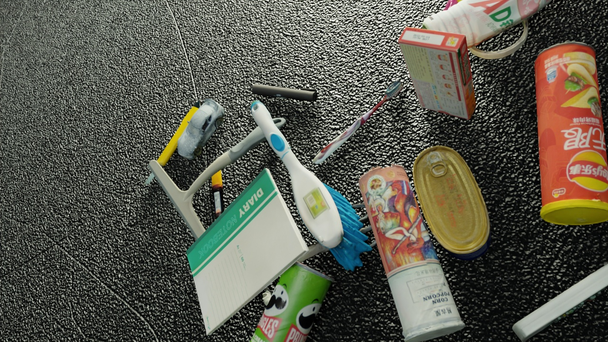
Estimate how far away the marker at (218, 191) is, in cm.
75.3
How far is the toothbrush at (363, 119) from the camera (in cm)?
68.7
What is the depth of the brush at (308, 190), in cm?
64.5
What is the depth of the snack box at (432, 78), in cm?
57.7
